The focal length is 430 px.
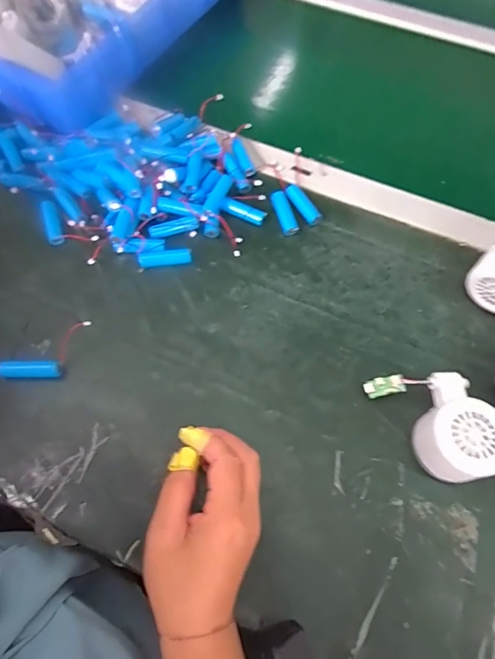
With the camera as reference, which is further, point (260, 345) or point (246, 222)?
point (246, 222)

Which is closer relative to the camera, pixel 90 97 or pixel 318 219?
pixel 318 219

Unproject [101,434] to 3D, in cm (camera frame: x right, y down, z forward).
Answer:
(-12.4, 8.9, 36.4)

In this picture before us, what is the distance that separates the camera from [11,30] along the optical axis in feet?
1.596

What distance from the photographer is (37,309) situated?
417mm

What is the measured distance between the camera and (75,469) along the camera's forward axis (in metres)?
0.352

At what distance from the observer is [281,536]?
13.25 inches

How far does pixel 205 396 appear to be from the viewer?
0.381m

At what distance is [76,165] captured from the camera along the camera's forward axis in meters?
0.474

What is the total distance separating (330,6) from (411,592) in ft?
2.419

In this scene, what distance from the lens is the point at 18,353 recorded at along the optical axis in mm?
395

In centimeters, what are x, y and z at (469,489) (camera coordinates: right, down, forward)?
(18.3, 13.2, 35.3)

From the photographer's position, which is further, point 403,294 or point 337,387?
point 403,294

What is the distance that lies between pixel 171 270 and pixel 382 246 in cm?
22.3

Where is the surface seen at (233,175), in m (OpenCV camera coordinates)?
(-0.015, -0.167, 0.463)

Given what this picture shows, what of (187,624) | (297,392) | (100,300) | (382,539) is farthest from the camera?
(100,300)

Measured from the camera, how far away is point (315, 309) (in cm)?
41.9

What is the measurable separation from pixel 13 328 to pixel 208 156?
27.0 cm

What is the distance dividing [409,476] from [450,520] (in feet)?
0.142

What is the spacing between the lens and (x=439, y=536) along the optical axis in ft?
1.106

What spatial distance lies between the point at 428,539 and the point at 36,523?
1.012 feet

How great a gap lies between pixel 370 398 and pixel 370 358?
41 mm

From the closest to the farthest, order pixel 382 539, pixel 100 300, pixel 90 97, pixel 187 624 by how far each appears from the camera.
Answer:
1. pixel 187 624
2. pixel 382 539
3. pixel 100 300
4. pixel 90 97
